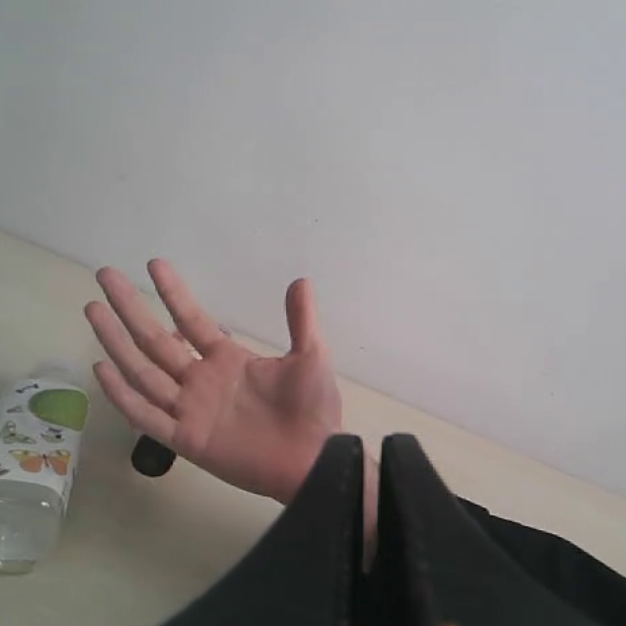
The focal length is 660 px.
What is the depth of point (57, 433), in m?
0.44
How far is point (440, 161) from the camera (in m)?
0.66
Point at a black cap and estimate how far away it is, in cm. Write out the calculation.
Position in the image: (153, 456)
Opposite edges: (134, 449), (169, 469)
Span in the image = sqrt((169 - 134)**2 + (469 - 449)**2) = 40 px
True span ~ 2.9 cm
Distance = focal length * true span / span in the image = 660 * 2.9 / 40 = 47.9 cm
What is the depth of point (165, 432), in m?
0.36
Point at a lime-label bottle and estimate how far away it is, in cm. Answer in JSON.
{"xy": [27, 459], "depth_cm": 41.3}
